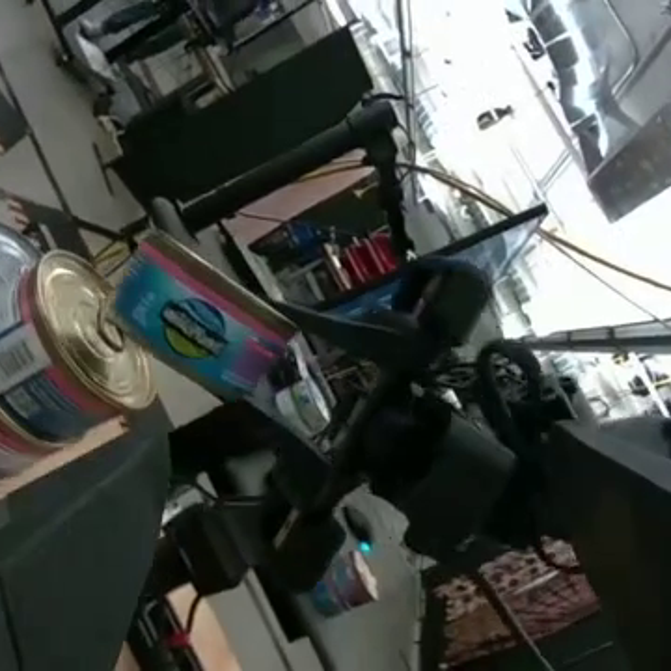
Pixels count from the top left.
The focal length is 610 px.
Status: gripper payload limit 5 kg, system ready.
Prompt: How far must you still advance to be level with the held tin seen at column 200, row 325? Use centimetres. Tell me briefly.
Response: Estimated 15.2 cm.

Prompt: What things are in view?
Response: There are several tins, black gripper and robot parts, cables, a patterned cloth-like surface and some red items in the background.

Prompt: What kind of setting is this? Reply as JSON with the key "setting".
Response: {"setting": "cluttered indoor workspace"}

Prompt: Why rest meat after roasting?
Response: Resting lets the juices settle back through the meat so that less runs out when it is cut.

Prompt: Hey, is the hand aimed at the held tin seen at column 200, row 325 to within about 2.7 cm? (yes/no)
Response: No.

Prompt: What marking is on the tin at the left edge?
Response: It has a barcode on a white patch of its label.

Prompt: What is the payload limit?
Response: The payload limit is 5 kg.

